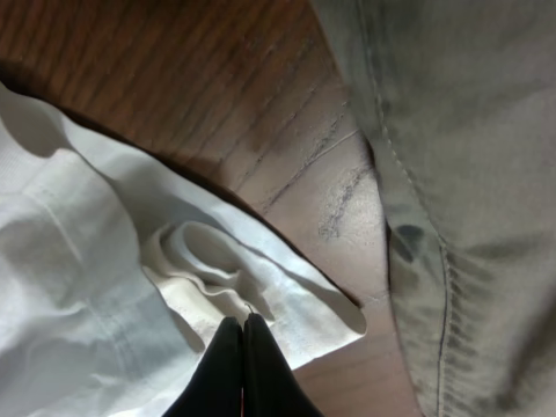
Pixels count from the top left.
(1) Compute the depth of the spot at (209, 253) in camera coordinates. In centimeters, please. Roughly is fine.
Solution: 14
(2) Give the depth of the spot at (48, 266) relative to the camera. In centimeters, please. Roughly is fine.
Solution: 13
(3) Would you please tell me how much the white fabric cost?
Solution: The photo can't tell me that.
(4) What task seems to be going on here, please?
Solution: The gripper seems to be handling pieces of fabric or clothing on a wooden surface.
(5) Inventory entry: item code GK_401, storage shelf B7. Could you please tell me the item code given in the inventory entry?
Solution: The item code in the entry is GK_401.
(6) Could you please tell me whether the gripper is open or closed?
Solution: Closed, or nearly so.
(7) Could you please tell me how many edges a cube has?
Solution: Twelve edges.
